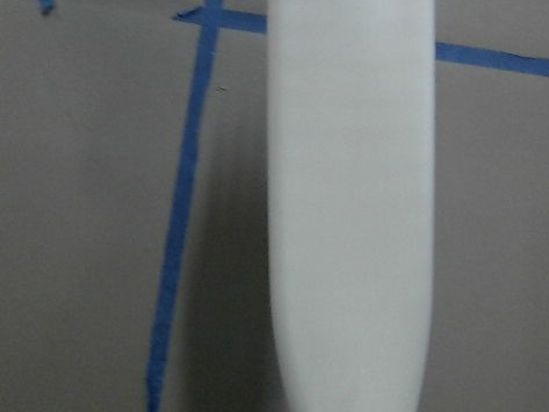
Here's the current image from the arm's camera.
How far does the camera sit from the spot at pixel (214, 172)?
(1) 62 centimeters
(2) 29 centimeters

(2) 29 centimeters

Less than 60 centimeters between the lens and the spot at pixel (79, 17)?
(1) Yes
(2) No

(1) Yes

Which one is less deep in the scene, the spot at pixel (355, 351) or the spot at pixel (113, 245)?
(1) the spot at pixel (113, 245)
(2) the spot at pixel (355, 351)

(2) the spot at pixel (355, 351)

The spot at pixel (322, 92): more than 27 centimeters from the lens or not?
(1) Yes
(2) No

(2) No

What's the distance from my viewpoint to the spot at pixel (182, 296)?
(1) 29 centimeters
(2) 45 centimeters

(1) 29 centimeters

Depth to the spot at pixel (449, 55), please.
(1) 29 centimeters
(2) 16 centimeters

(1) 29 centimeters

